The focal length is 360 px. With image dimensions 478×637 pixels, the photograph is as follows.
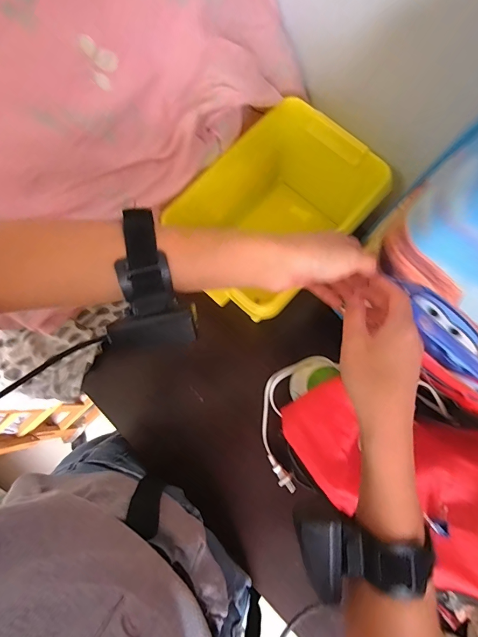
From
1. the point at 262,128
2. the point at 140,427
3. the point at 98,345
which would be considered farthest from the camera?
the point at 140,427

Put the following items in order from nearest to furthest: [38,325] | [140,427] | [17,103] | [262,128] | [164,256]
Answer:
[164,256], [17,103], [38,325], [262,128], [140,427]

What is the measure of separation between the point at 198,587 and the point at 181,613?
2.68 inches

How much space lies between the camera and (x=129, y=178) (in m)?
0.428

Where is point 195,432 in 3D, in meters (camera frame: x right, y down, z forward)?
(-0.081, 0.211, 0.666)

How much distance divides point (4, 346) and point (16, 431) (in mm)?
430

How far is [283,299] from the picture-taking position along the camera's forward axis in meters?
0.455

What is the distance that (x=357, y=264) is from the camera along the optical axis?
29.9 centimetres

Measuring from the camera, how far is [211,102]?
1.362 feet

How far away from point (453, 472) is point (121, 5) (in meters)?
0.638

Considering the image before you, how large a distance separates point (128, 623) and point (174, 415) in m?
0.474

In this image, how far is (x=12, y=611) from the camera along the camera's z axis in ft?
0.541

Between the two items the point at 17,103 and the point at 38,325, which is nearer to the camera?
the point at 17,103

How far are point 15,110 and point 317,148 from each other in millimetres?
426

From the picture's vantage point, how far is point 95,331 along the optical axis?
55.3 cm

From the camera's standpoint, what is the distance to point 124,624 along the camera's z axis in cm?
19.4

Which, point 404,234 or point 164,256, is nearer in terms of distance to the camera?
point 164,256

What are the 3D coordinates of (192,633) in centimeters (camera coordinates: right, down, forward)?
(-3.8, 26.3, 30.2)

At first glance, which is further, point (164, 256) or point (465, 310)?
point (465, 310)

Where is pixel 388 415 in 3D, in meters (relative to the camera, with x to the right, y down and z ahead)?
(0.107, 0.069, 0.258)

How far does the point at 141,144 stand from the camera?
421 mm

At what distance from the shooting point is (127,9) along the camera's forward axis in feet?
1.250

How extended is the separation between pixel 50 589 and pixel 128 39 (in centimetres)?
48.5
